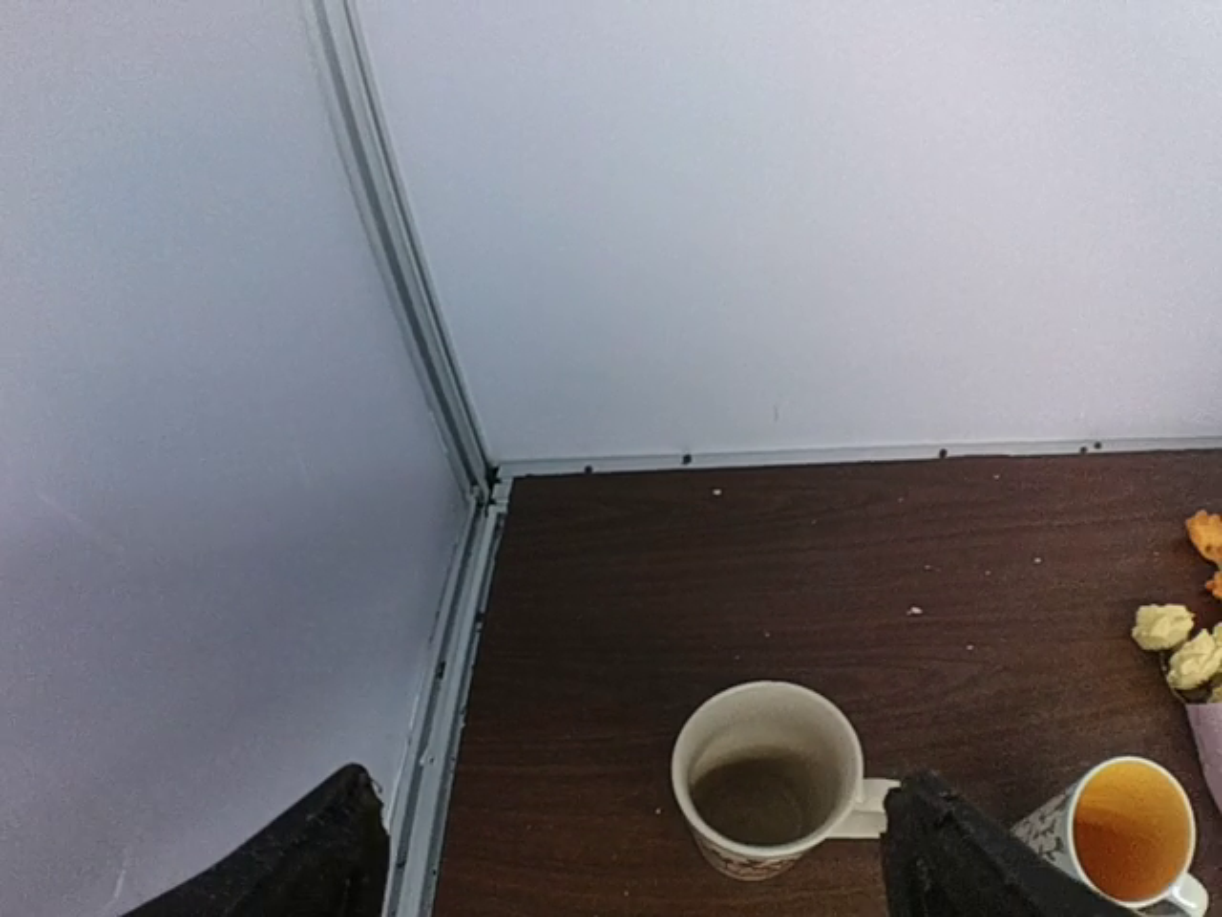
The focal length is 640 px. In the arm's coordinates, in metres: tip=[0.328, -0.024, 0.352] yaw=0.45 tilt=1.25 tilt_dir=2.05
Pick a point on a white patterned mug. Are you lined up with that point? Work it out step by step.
White patterned mug: pixel (1117, 830)
Where the gripper would land if lowered straight down: below the image
Gap right in the image: about 0.273 m
Gap up in the image: about 0.024 m
Image right, in the arm's axes = (cos(yaw), sin(yaw)) = (cos(0.45), sin(0.45)) = (0.900, 0.435)
Image up, in the arm's axes = (-sin(yaw), cos(yaw)) = (-0.435, 0.900)
Move = gap right * image right + gap up * image up = 0.273 * (0.900, 0.435) + 0.024 * (-0.435, 0.900) = (0.235, 0.140) m
Target = tip + move = (0.328, -0.024) + (0.235, 0.140) = (0.563, 0.116) m
Distance to move = sqrt(0.235^2 + 0.140^2) = 0.274 m
Lined up (within 0.02 m)? 0.274 >= 0.02, so no
